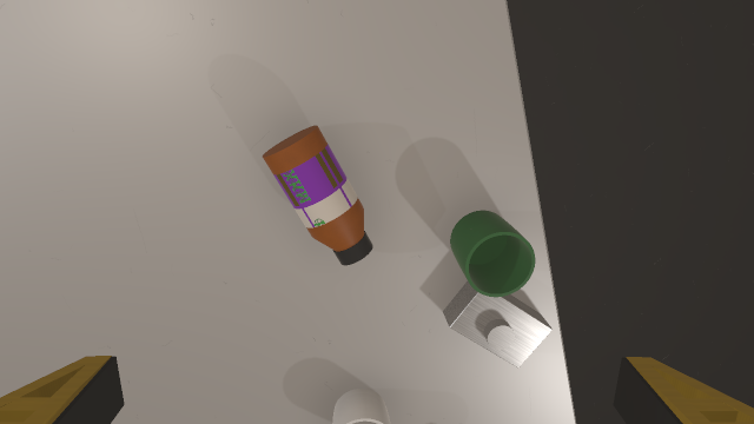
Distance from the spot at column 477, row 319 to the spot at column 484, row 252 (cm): 6 cm
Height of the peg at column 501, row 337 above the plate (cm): 1 cm
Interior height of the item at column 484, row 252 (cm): 5 cm
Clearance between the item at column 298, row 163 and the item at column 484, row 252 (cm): 7 cm
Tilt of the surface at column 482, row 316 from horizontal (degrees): 0 degrees
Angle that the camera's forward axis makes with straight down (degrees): 20 degrees
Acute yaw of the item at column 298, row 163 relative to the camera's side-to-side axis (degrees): 63 degrees
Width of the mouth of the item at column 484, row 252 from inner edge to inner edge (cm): 5 cm
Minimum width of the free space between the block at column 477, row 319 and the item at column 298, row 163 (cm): 10 cm
